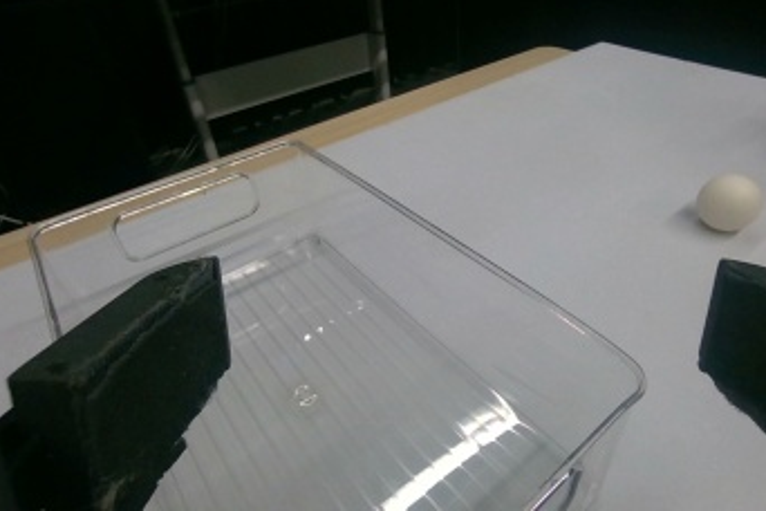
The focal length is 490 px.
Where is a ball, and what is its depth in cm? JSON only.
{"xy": [726, 205], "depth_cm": 33.0}
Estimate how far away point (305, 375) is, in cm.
27.0
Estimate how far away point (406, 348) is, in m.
0.28
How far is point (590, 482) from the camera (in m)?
0.18
